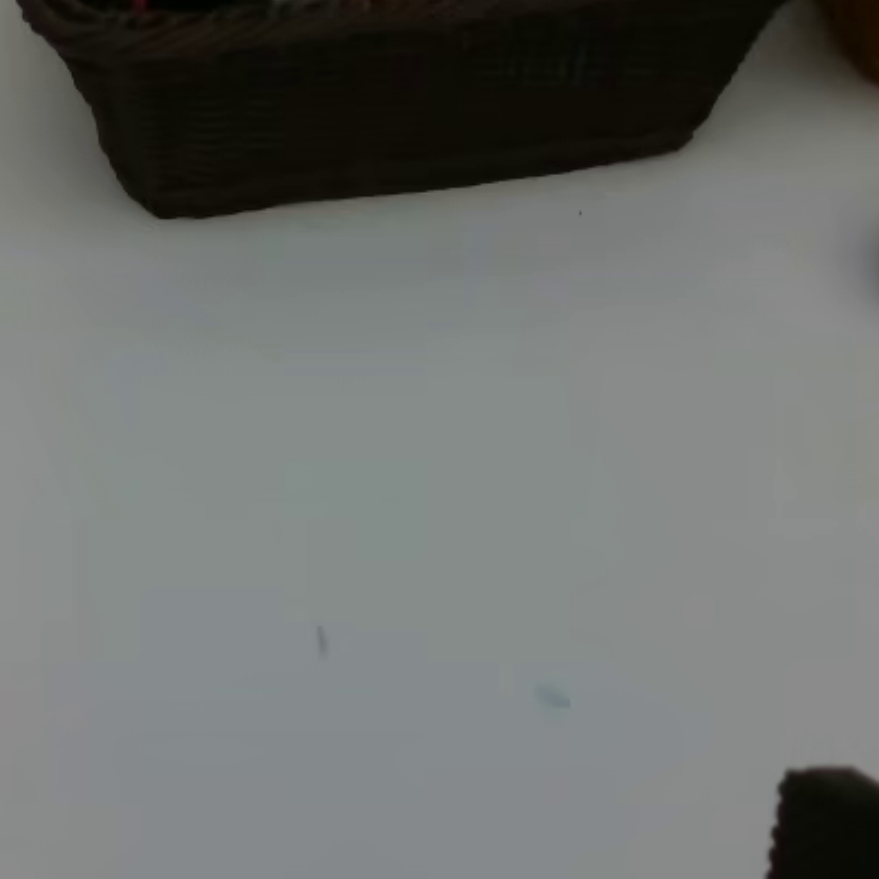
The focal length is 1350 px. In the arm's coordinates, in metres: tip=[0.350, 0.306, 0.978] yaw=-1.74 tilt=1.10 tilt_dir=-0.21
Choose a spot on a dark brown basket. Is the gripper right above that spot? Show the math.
Dark brown basket: pixel (486, 79)
Going straight down, the gripper lands: below the image
Error right in the image ≈ 0.078 m
Error up in the image ≈ 0.365 m
Image right, in the arm's axes = (cos(yaw), sin(yaw)) = (cos(-1.74), sin(-1.74)) = (-0.168, -0.986)
Image up, in the arm's axes = (-sin(yaw), cos(yaw)) = (0.986, -0.168)
Move = error right × image right + error up × image up = 0.078 × (-0.168, -0.986) + 0.365 × (0.986, -0.168) = (0.347, -0.138) m
Target = tip + move = (0.350, 0.306) + (0.347, -0.138) = (0.697, 0.168) m
Distance to move = √(0.347² + (-0.138)²) = 0.373 m
Lined up (within 0.02 m)? 0.373 ≥ 0.02, so no
